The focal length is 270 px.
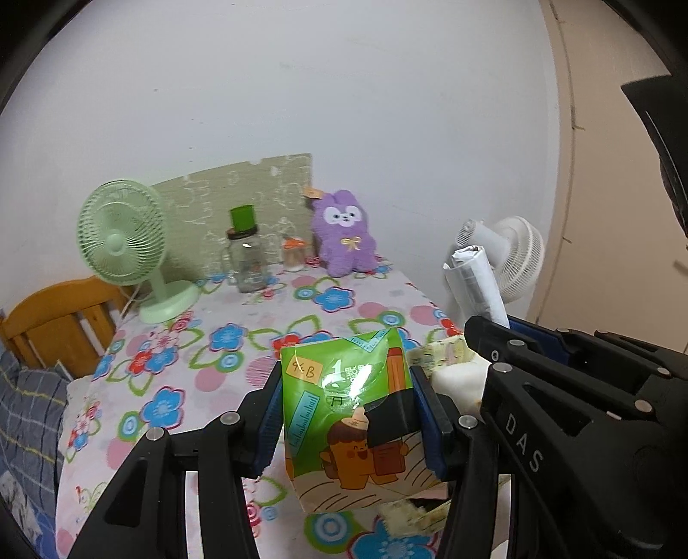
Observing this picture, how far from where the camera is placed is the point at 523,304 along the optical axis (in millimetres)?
1156

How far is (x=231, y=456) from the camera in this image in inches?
2.42

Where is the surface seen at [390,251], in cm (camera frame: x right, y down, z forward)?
(13.7, -15.2, 80.8)

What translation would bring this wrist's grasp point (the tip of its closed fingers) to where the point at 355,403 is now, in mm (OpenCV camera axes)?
(4, 6, -31)

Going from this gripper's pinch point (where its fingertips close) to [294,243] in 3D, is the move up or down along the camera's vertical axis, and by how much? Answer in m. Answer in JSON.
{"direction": "up", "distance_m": 0.168}

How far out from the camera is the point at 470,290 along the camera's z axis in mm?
129

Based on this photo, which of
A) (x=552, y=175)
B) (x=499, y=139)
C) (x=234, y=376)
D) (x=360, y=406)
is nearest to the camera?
(x=360, y=406)

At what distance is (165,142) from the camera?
0.452 metres

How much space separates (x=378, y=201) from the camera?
0.715 metres

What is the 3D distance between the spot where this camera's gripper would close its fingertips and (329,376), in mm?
27

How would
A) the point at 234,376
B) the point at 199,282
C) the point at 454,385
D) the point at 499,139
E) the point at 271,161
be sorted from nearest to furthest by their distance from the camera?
the point at 454,385 < the point at 234,376 < the point at 271,161 < the point at 199,282 < the point at 499,139

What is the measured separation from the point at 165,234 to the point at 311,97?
18.56 inches

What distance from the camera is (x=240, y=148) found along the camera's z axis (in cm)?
53.5

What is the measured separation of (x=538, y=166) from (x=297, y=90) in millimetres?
971

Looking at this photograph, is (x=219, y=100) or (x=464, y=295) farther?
(x=219, y=100)

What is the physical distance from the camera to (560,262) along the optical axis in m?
0.913

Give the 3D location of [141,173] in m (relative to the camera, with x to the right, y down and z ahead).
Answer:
(-0.524, -0.324, 0.464)

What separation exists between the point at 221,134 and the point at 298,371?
0.651 m

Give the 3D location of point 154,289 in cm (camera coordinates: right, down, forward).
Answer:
(-45.9, -2.6, 51.0)

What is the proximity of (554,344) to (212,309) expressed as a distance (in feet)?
1.904

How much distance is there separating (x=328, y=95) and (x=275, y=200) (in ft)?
1.028

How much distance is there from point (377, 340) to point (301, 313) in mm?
402

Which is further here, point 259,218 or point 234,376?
point 259,218

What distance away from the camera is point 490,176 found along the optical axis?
766 millimetres

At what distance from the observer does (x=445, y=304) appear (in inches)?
39.47

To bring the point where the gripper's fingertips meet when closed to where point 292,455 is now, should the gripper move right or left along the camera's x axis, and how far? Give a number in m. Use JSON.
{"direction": "left", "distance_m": 0.021}

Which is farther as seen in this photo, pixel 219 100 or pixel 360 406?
pixel 219 100
